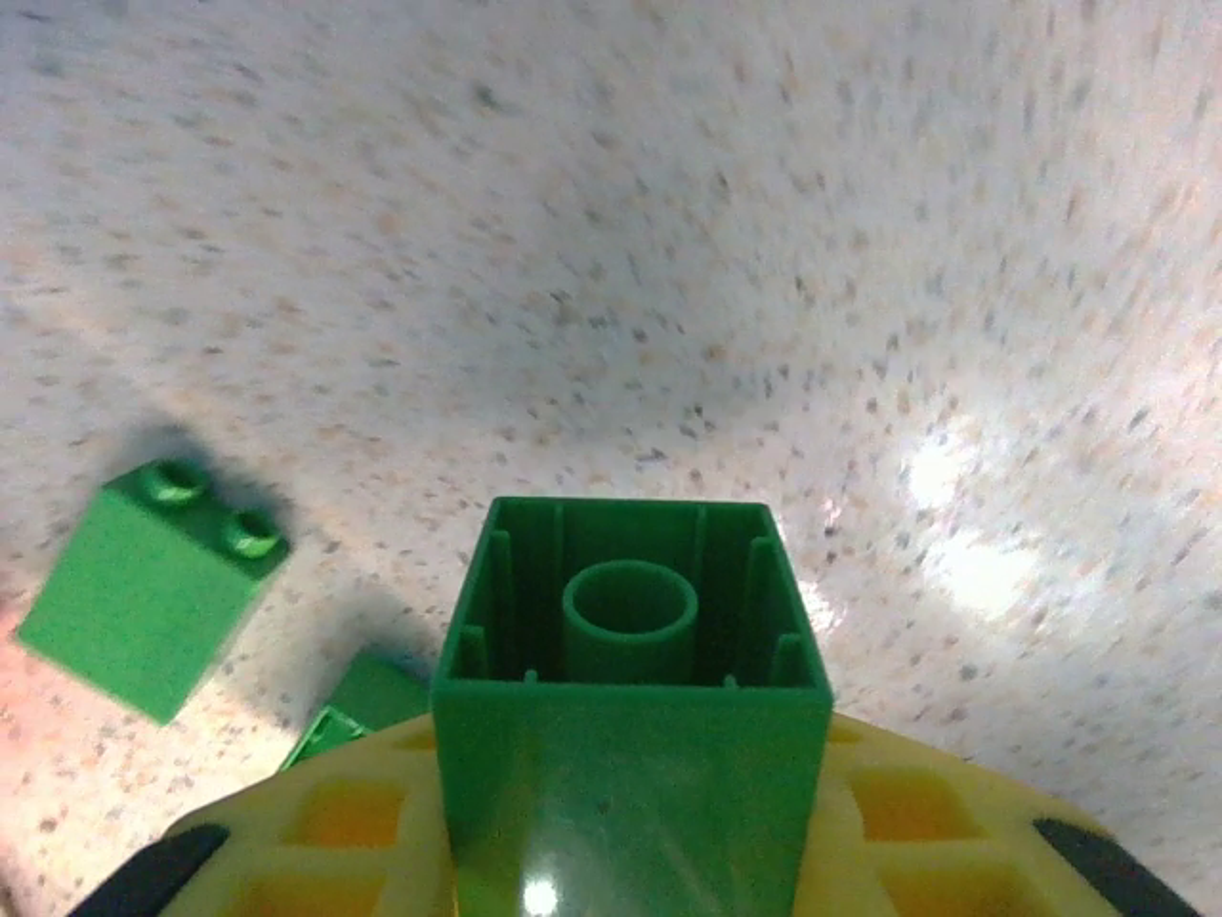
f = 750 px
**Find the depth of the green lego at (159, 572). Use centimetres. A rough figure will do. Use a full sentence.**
From the viewpoint of this photo, the green lego at (159, 572) is 13 cm away.

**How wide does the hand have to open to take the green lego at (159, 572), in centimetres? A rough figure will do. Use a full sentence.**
Width-wise, the green lego at (159, 572) comes in at 3 cm.

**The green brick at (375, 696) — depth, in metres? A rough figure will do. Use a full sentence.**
The distance from the camera to the green brick at (375, 696) is 0.14 m.

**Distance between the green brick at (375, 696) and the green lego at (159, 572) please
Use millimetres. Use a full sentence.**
As the crow flies, the green brick at (375, 696) to the green lego at (159, 572) is 44 mm.

